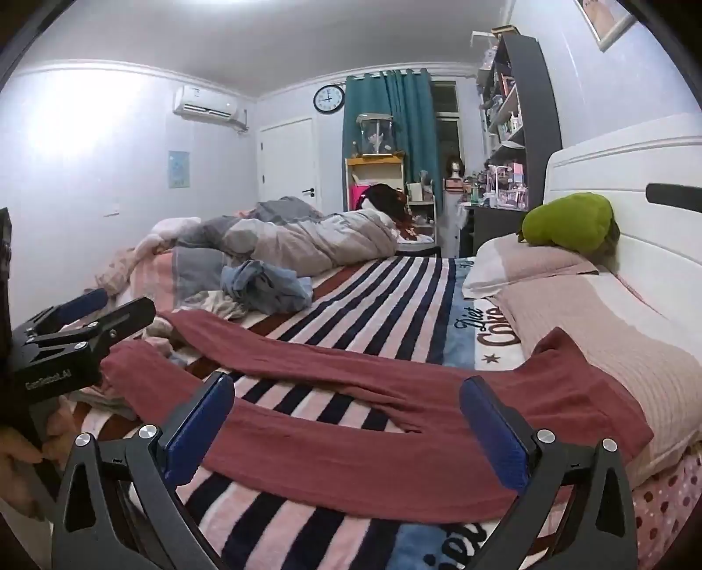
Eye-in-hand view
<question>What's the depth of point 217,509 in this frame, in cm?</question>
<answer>20.6 centimeters</answer>
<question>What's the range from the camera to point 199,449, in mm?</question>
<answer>78 millimeters</answer>
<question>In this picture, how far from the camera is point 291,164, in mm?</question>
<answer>3218 millimeters</answer>
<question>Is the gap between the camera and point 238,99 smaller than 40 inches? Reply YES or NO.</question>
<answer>NO</answer>
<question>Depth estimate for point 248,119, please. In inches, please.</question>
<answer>118.0 inches</answer>
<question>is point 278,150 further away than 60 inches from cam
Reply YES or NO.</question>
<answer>YES</answer>
